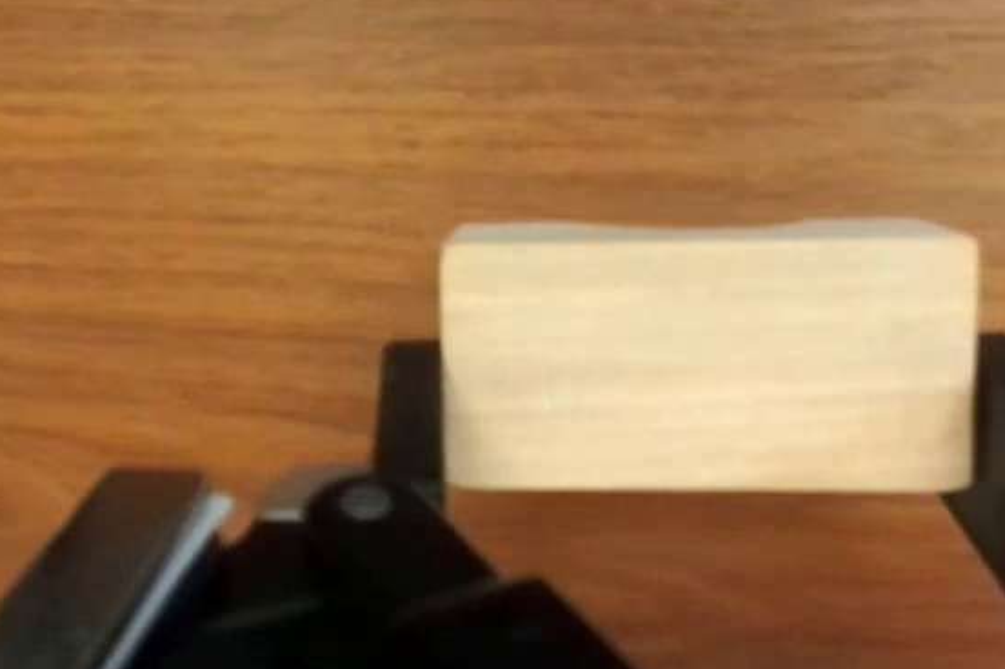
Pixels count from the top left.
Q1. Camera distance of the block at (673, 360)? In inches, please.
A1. about 6.2 inches

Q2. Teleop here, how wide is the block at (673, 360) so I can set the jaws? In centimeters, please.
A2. about 3.1 centimeters

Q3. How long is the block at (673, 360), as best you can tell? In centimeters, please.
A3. about 6.1 centimeters

